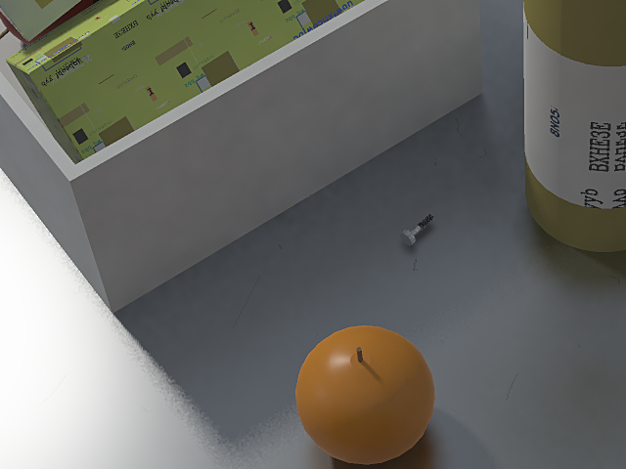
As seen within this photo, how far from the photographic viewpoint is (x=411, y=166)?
3.578 ft

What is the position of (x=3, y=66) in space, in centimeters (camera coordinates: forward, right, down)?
(116.5, -19.3, -10.5)

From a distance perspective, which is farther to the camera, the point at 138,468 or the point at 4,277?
the point at 4,277

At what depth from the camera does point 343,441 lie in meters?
0.935

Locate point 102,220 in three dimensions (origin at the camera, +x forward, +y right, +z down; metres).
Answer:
(0.988, -0.111, -0.007)

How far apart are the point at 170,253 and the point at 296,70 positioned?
128 mm

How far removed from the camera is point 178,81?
1.025 metres

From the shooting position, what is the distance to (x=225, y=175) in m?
1.025

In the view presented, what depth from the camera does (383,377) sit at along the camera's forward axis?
0.930 metres

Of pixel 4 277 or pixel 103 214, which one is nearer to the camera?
pixel 103 214

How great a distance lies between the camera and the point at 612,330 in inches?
39.75

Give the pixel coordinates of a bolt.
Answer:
(411, 234)

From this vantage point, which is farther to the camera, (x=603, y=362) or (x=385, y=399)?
(x=603, y=362)

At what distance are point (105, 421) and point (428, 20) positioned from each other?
284 mm

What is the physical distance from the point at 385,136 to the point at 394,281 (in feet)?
0.316

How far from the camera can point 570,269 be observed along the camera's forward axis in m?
1.036

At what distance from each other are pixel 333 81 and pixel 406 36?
5.0cm

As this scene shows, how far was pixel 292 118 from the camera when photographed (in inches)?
40.43
